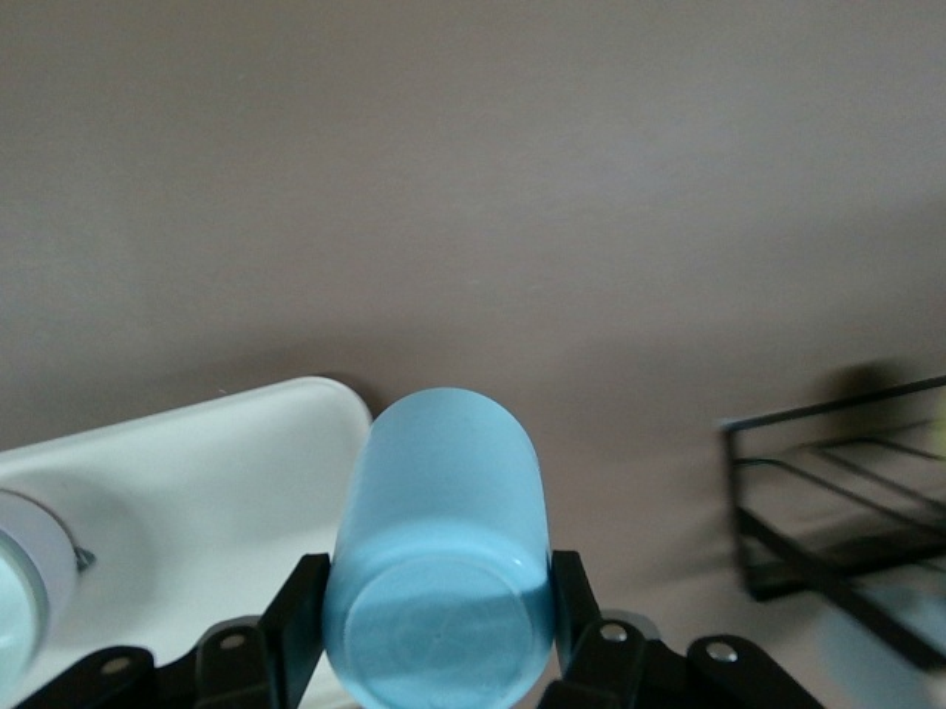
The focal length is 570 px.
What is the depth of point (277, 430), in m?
0.351
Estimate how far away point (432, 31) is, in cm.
32.4
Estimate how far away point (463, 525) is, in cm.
13.2
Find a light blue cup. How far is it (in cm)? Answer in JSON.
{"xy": [438, 619], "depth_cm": 12.8}
